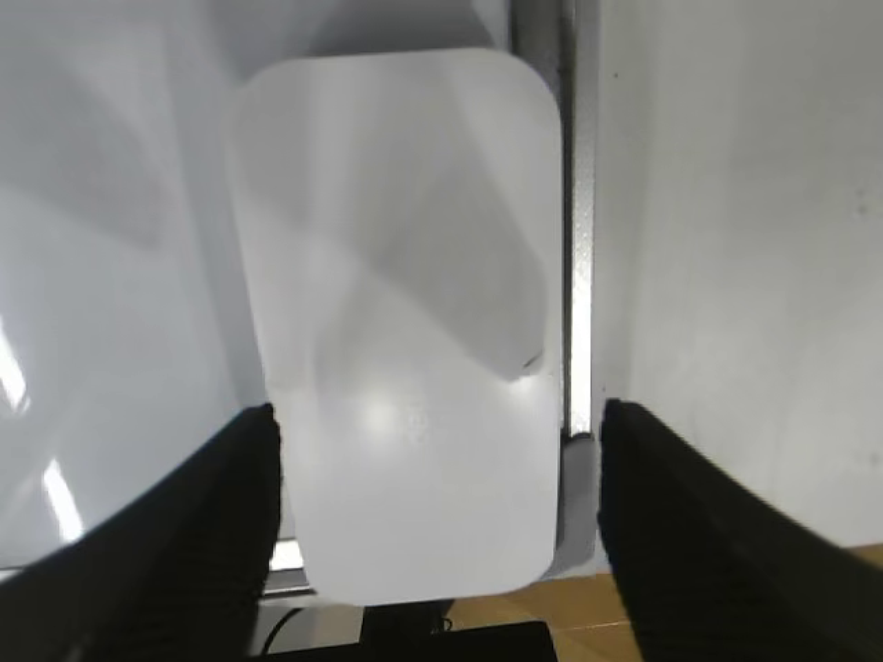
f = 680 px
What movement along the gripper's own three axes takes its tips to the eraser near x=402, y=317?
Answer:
0 inches to the left / 1 inch up / 1 inch forward.
